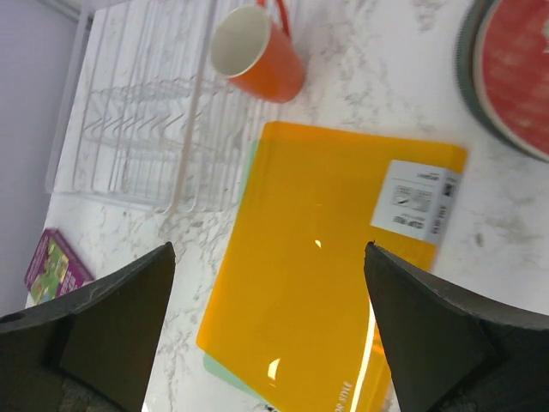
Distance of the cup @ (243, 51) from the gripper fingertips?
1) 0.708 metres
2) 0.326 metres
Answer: 2)
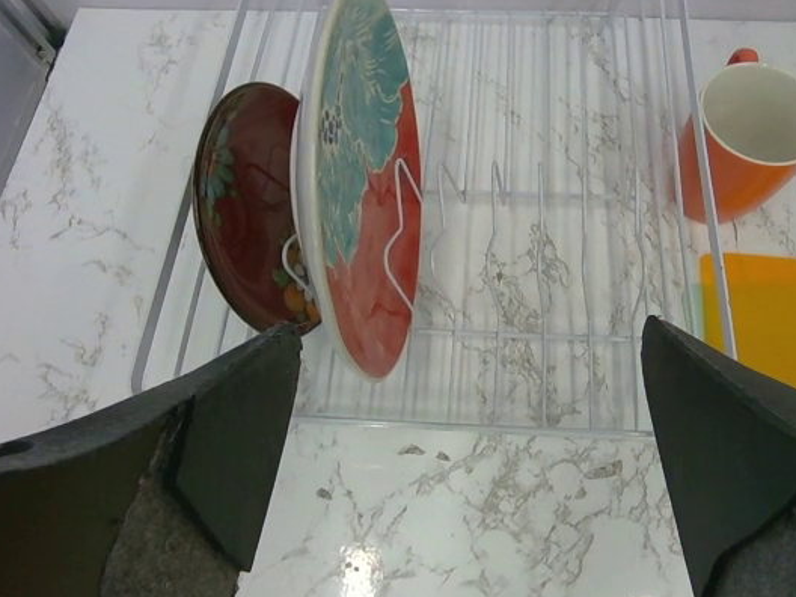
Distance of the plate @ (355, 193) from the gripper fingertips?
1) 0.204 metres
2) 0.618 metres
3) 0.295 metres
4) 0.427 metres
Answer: 1)
